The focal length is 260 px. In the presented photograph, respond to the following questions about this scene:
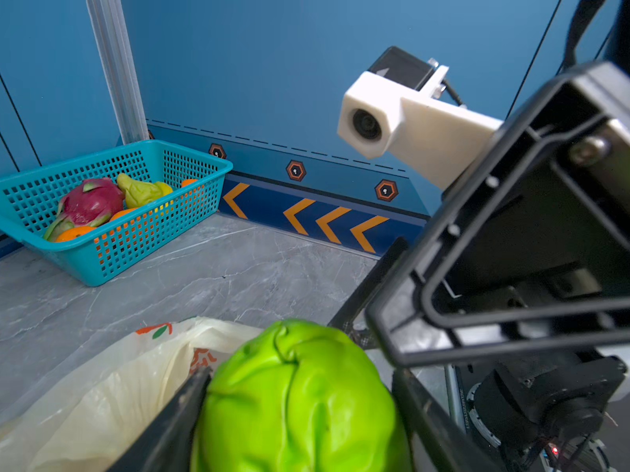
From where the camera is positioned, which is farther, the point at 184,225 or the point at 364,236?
the point at 364,236

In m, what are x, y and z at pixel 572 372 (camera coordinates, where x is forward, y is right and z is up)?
(0.222, 0.204, -0.101)

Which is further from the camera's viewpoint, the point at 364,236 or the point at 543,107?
the point at 364,236

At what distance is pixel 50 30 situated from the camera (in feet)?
1.435

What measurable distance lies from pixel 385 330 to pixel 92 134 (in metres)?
0.735

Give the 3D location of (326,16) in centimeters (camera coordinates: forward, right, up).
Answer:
(43.3, 1.8, 34.0)

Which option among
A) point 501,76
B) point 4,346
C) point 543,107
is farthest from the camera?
point 501,76

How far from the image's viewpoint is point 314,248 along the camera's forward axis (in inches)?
21.42

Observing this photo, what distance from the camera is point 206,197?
0.533 meters

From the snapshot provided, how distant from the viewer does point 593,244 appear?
70 mm

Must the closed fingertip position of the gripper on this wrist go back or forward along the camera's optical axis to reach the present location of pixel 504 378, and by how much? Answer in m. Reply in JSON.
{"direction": "forward", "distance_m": 0.158}

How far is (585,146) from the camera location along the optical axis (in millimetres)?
65

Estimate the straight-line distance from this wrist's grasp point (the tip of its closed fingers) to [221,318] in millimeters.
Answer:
326

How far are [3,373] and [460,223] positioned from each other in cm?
47.7

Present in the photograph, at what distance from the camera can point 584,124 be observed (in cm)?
6.5

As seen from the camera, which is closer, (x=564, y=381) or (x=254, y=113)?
(x=564, y=381)

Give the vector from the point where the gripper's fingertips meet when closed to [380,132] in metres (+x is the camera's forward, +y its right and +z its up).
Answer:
(0.047, 0.040, 0.101)

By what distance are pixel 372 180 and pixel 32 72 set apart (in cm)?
63.6

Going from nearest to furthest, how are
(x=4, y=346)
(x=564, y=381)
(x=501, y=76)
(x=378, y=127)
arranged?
(x=378, y=127) → (x=564, y=381) → (x=4, y=346) → (x=501, y=76)

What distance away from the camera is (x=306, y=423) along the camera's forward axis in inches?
2.74

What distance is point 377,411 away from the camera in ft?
0.257

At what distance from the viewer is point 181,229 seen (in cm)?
51.0

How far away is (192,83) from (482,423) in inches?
27.87

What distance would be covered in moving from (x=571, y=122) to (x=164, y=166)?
0.737 meters

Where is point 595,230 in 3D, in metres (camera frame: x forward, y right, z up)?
(0.068, 0.068, 0.001)

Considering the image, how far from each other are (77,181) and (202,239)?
0.880 ft

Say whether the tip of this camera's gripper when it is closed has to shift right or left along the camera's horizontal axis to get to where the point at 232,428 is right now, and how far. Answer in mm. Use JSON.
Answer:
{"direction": "left", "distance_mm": 17}
